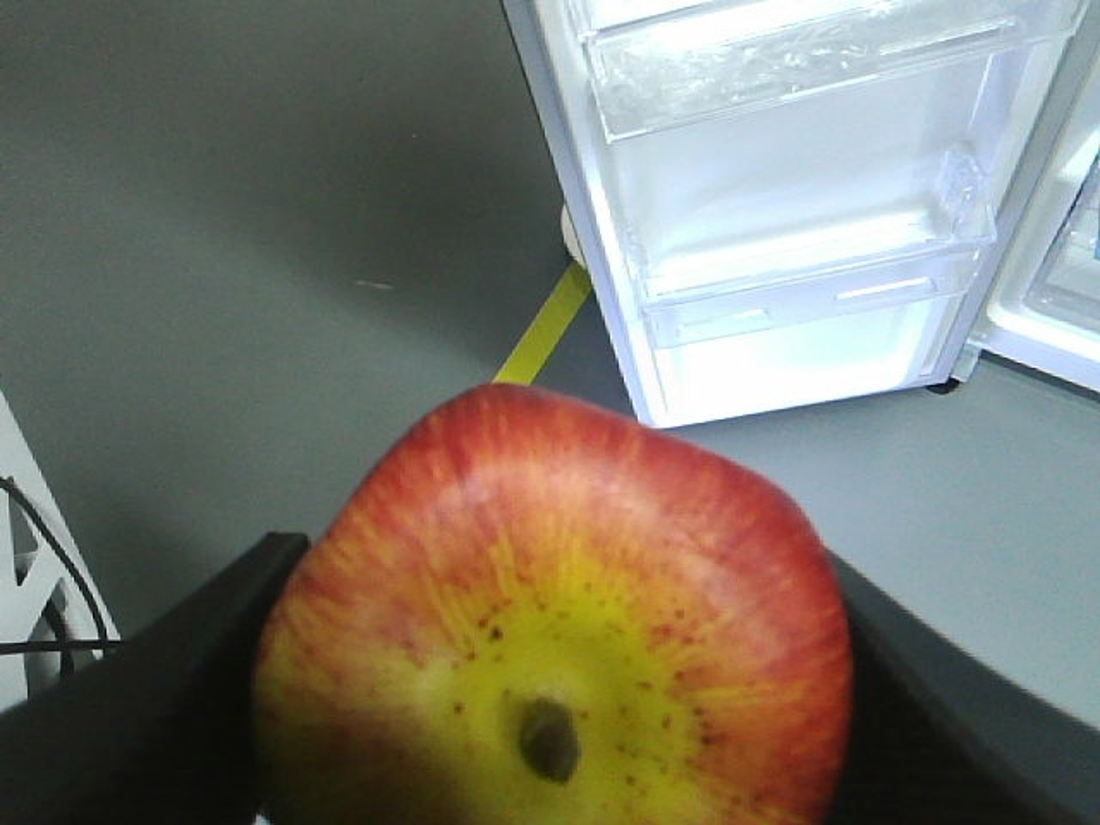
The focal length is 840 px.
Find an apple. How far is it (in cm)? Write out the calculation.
Position in the image: (562, 617)
Edges: (275, 605), (843, 605)
Apparent span = 843 − 275 = 568 px
Actual span ≈ 6.3 cm
Depth = focal length × actual span ÷ apparent span = 840 × 6.3 ÷ 568 = 9.3 cm
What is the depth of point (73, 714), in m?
0.072
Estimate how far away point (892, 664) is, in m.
0.086
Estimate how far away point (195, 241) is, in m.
1.555
